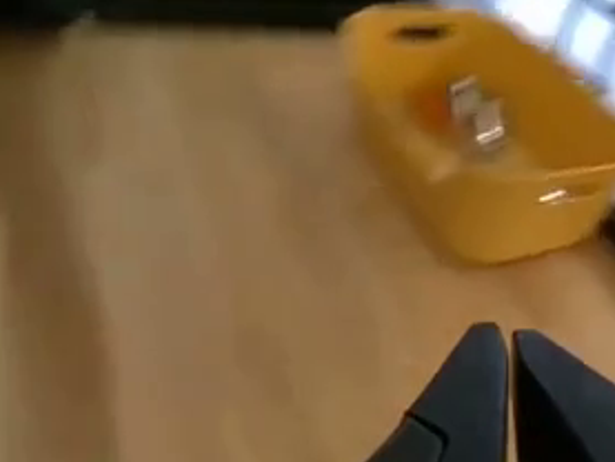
What depth would a depth sensor at the camera report for the orange bin at <487, 132>? Use m. Number only. 0.533
What depth would a depth sensor at the camera report for the point at <180, 14>? Use m. Number only. 0.619
How far would I have to move to get from the orange bin at <487, 132> to the point at <180, 14> in a straight line? Use m. Number only. 0.271
How far into the scene is the point at <185, 38>, counting from the camera? Use m. Number only. 0.606
Which sits in front relative to the camera, the point at <471, 434> or the point at <480, 276>? point at <471, 434>
